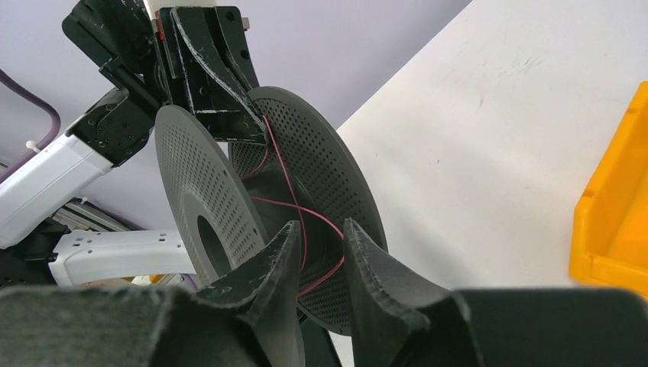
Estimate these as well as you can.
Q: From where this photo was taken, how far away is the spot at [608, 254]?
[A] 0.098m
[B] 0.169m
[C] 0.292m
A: C
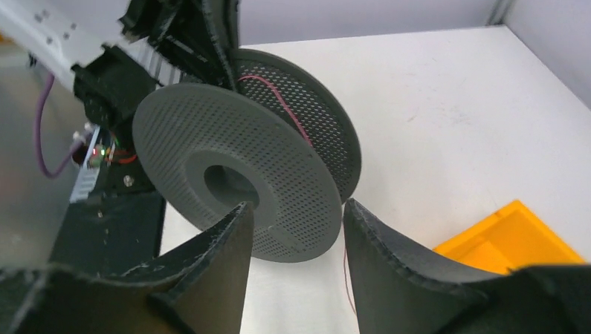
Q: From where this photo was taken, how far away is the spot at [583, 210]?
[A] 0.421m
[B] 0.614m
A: A
